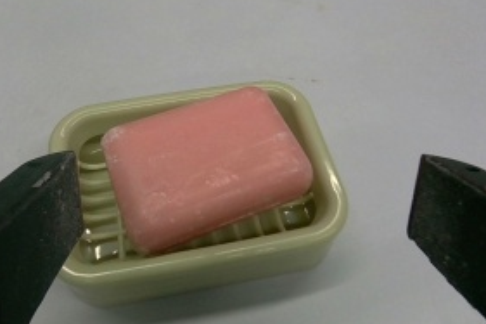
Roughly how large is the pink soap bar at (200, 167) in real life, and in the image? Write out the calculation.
Actual size ~ 7.4 cm
Opposite edges: (116, 196), (294, 137)
Apparent size = sqrt((294 - 116)**2 + (196 - 137)**2) = 188 px
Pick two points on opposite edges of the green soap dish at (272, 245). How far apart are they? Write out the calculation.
Actual size ~ 8.7 cm
Opposite edges: (182, 93), (211, 285)
Apparent size = sqrt((211 - 182)**2 + (285 - 93)**2) = 194 px
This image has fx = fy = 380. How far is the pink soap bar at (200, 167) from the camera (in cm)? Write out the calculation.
Depth = focal length * actual size / apparent size = 380 * 7.4 / 188 = 15.0 cm
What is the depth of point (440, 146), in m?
0.20
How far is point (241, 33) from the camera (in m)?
0.25
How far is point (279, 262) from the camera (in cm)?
15.4
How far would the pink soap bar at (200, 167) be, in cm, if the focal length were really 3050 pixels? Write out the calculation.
Depth = focal length * actual size / apparent size = 3050 * 7.4 / 188 = 120.1 cm
